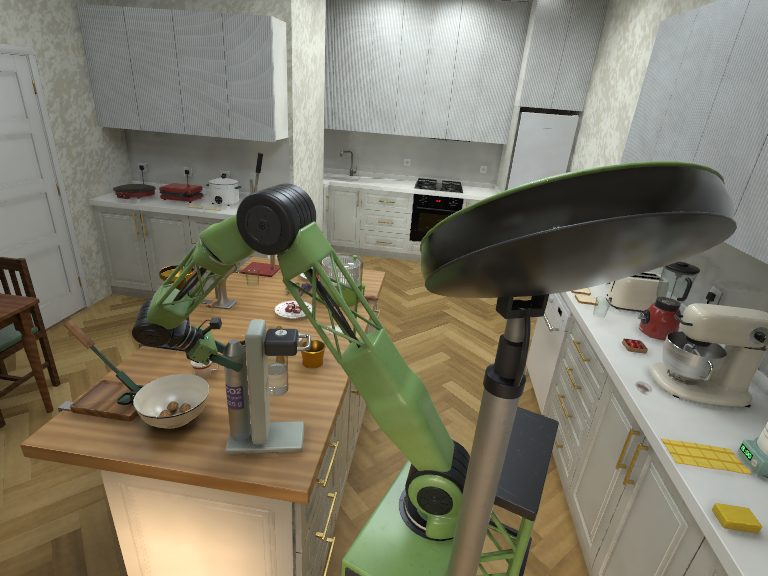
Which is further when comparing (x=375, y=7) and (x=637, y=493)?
(x=375, y=7)

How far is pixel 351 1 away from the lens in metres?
4.710

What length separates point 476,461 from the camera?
67.2cm

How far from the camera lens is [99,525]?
2.009 metres

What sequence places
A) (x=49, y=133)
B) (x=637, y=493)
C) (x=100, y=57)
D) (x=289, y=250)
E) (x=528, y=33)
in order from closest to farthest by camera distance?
(x=289, y=250) → (x=637, y=493) → (x=49, y=133) → (x=100, y=57) → (x=528, y=33)

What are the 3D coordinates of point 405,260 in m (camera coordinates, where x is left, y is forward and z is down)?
(-0.277, 5.567, -0.354)

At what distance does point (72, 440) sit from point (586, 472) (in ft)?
6.811

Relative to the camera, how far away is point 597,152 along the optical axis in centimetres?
401.2

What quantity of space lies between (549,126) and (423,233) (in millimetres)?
1818

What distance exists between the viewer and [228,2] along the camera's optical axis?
11.537 ft

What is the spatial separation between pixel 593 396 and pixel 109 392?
2031 mm

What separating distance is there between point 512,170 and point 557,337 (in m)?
2.759

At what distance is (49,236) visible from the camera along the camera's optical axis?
3410 millimetres

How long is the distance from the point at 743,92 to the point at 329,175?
15.108ft

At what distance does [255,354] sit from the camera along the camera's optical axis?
1153mm

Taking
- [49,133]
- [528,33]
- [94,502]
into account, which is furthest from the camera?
[528,33]

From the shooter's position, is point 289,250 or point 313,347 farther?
point 313,347

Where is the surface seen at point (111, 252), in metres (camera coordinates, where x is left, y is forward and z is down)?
(2.474, 3.922, -0.322)

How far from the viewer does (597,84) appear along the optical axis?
423.1 cm

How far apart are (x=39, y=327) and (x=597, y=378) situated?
126.66 inches

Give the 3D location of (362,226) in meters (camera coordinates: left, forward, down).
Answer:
(0.271, 5.441, -0.775)

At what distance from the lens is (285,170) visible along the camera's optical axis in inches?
157.22

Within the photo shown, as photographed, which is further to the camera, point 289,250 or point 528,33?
point 528,33
